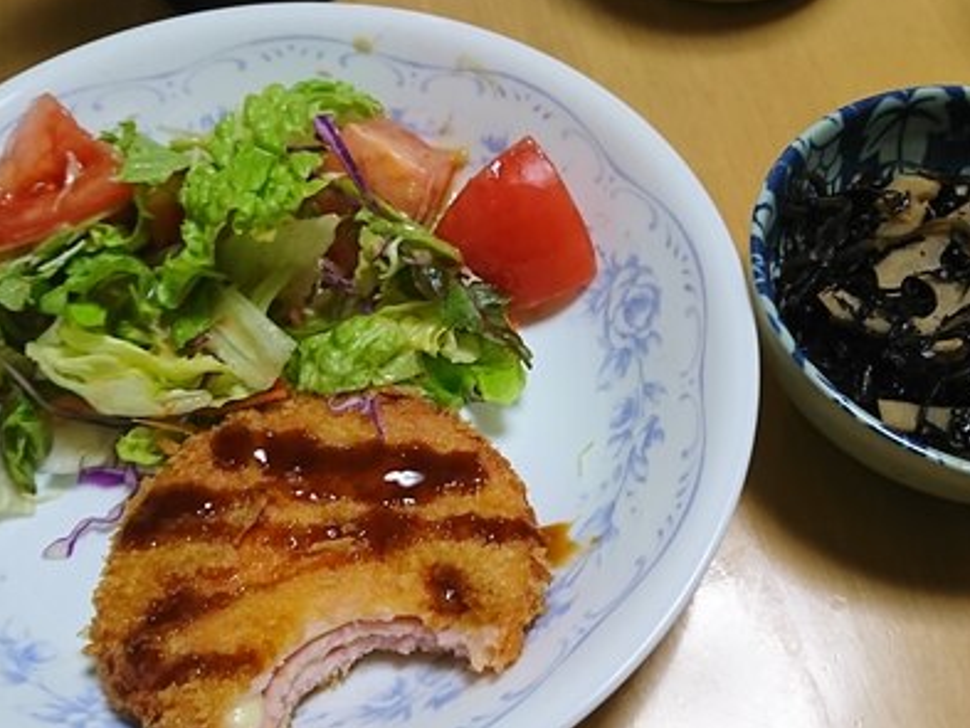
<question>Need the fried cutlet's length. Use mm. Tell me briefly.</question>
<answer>Probably 90 millimetres.</answer>
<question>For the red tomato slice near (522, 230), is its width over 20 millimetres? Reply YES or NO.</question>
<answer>YES.</answer>
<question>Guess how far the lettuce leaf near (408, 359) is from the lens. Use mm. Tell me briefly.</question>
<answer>427 millimetres or so.</answer>
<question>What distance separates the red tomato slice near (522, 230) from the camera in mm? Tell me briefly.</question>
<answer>Close to 427 millimetres.</answer>
